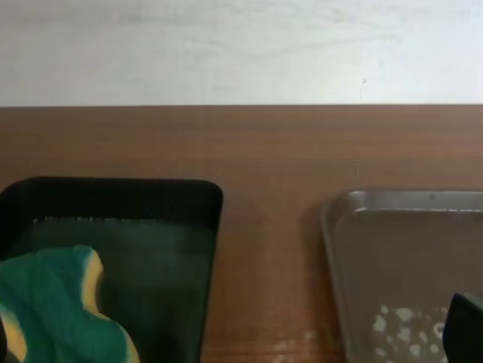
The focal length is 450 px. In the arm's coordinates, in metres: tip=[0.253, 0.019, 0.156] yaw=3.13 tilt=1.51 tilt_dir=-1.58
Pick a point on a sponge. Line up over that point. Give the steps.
Sponge: pixel (71, 347)
Spot straight below the gripper: below the image
Gap right in the image: about -0.091 m
Gap up in the image: about 0.102 m
Image right, in the arm's axes = (cos(yaw), sin(yaw)) = (cos(3.13), sin(3.13)) = (-1.000, 0.012)
Image up, in the arm's axes = (-sin(yaw), cos(yaw)) = (-0.012, -1.000)
Move = gap right * image right + gap up * image up = -0.091 * (-1.000, 0.012) + 0.102 * (-0.012, -1.000) = (0.090, -0.103) m
Target = tip + move = (0.253, 0.019) + (0.090, -0.103) = (0.343, -0.084) m
Length of the move = sqrt(0.090^2 + (-0.103)^2) = 0.137 m
Already lined up (within 0.02 m)? 0.137 >= 0.02, so no
